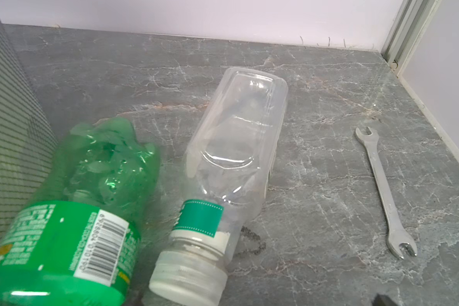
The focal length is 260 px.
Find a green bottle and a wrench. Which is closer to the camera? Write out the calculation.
Green bottle: at (52, 284), depth ≈ 11.1 cm
Wrench: at (399, 239), depth ≈ 20.1 cm
Depths: 11.1 < 20.1
Closer: green bottle
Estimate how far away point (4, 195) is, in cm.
13.9
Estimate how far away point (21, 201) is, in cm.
15.0
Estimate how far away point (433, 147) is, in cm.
28.4
